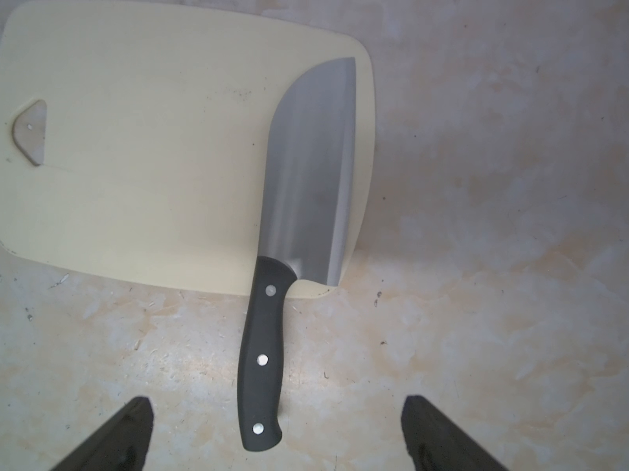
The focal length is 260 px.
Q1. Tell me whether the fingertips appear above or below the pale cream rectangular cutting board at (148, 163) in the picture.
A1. below

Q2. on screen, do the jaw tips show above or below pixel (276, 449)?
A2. above

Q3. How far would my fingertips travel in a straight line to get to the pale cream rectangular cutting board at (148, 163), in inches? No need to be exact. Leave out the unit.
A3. 7

